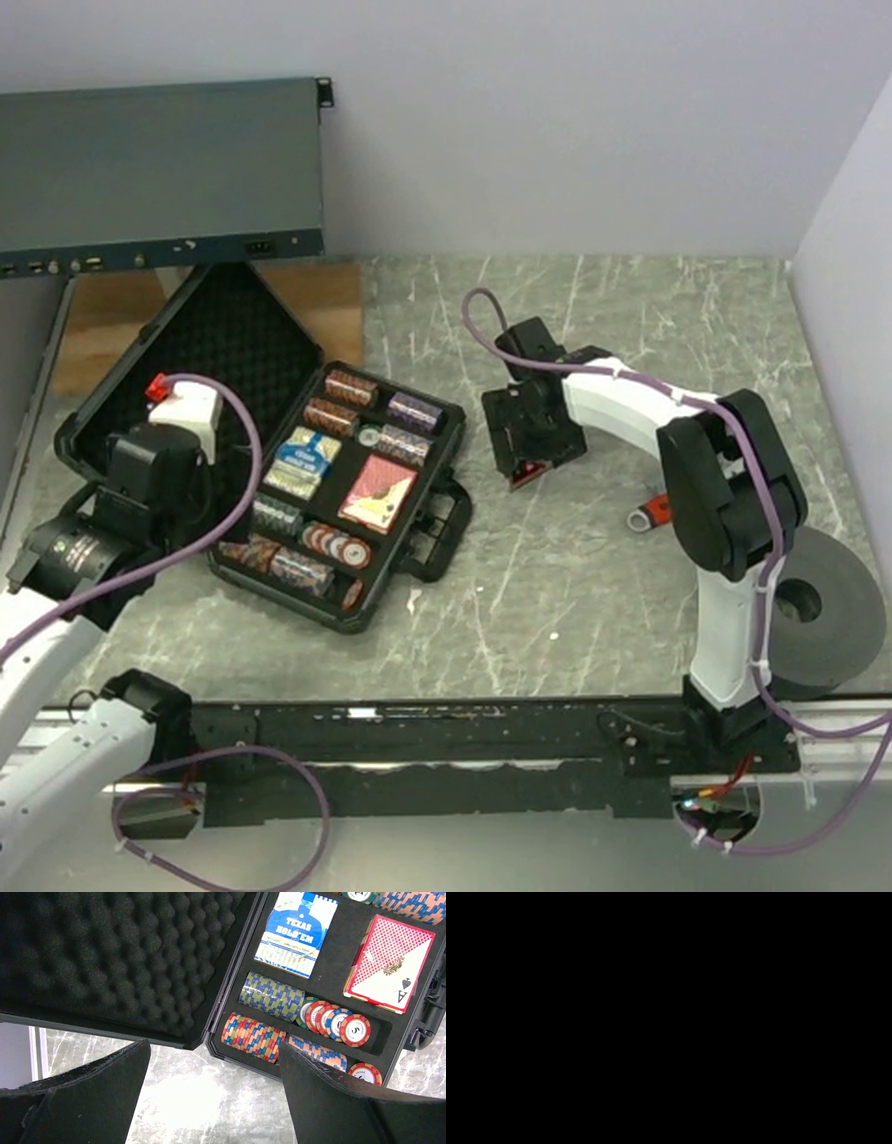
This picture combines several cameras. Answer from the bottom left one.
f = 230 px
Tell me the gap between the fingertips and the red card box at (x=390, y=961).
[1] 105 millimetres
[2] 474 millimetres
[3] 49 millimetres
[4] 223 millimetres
4

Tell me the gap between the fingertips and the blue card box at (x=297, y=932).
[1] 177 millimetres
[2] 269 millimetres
1

